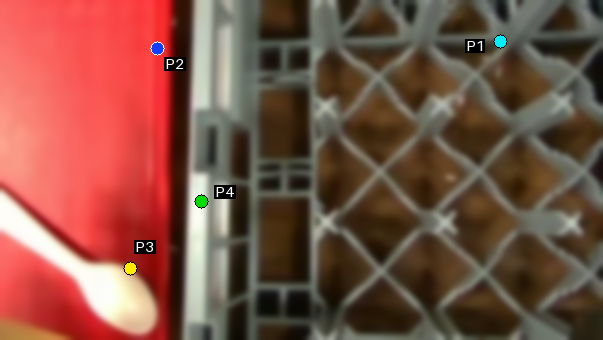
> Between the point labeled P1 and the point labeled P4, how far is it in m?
~0.198 meters
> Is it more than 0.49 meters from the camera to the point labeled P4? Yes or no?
No
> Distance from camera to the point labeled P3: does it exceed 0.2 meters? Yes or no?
Yes
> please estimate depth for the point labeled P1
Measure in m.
~0.356 meters
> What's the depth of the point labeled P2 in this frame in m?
~0.384 meters
